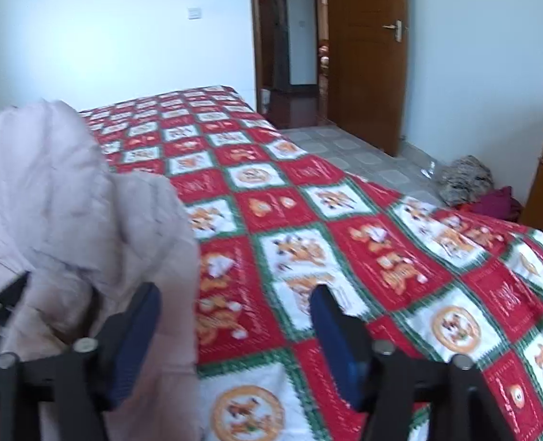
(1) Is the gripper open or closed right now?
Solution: It's open
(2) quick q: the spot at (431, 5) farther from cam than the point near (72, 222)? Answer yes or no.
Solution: yes
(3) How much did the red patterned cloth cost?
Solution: I can't tell the cloth's price from a photo.
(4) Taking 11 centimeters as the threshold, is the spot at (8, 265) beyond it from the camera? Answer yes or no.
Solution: yes
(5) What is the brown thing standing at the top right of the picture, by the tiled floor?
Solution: A brown door
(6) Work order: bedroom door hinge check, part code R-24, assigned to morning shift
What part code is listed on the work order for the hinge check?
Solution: R-24
